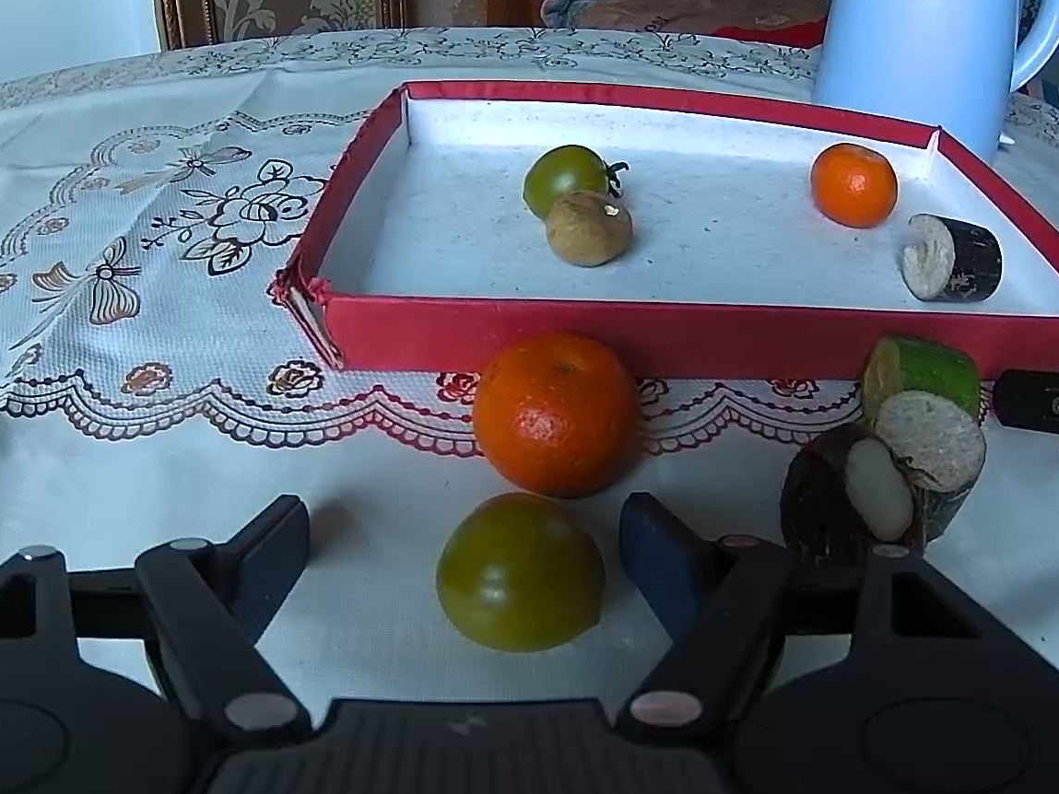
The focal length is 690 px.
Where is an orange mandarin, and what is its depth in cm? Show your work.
Pixel: (554, 414)
Opposite edges: (475, 396), (638, 432)
Span in pixels = sqrt((638 - 475)^2 + (432 - 396)^2) = 167 px
Actual span: about 4.2 cm
Depth = focal length * actual span / span in pixels = 690 * 4.2 / 167 = 17.4 cm
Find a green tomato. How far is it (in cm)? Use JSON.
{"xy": [520, 571], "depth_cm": 13.0}
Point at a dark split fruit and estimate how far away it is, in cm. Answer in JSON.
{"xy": [833, 500], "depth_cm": 13.3}
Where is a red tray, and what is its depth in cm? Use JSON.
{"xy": [713, 334], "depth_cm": 19.4}
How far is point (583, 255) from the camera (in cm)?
25.2
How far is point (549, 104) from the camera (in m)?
0.344
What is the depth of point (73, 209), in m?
0.324
